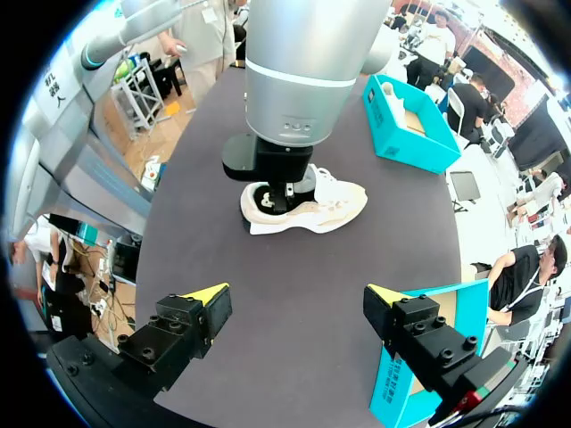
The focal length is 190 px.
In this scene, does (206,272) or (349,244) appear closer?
(206,272)

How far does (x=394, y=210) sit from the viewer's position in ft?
1.575

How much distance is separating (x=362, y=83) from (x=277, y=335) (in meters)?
1.049

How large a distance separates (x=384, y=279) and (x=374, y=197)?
0.726 feet

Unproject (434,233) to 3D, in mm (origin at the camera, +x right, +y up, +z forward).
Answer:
(426, -43, 475)

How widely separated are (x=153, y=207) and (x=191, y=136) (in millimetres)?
256

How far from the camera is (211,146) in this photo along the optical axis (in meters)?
0.486

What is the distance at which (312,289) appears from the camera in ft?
1.287

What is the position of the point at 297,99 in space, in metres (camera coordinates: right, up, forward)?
(-0.001, 0.090, 0.120)

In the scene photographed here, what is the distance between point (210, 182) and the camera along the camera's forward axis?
449mm

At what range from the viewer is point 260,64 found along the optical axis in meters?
0.098

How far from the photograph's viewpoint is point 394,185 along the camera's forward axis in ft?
1.674

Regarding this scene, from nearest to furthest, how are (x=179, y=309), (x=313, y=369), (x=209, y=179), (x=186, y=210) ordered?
(x=179, y=309) < (x=313, y=369) < (x=186, y=210) < (x=209, y=179)

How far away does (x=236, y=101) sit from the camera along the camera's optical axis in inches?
22.20

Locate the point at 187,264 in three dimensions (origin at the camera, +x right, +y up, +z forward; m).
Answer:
(-0.259, -0.105, 0.376)

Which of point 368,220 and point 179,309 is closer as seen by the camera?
point 179,309

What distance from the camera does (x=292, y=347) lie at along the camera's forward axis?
0.344m

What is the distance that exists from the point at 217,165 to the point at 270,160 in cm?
32.9

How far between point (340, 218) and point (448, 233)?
1.377ft

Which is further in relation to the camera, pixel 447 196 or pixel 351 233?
pixel 447 196

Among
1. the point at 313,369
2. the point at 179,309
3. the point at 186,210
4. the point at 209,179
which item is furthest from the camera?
the point at 209,179

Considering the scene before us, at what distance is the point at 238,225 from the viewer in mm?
421

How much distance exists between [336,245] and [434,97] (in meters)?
4.039
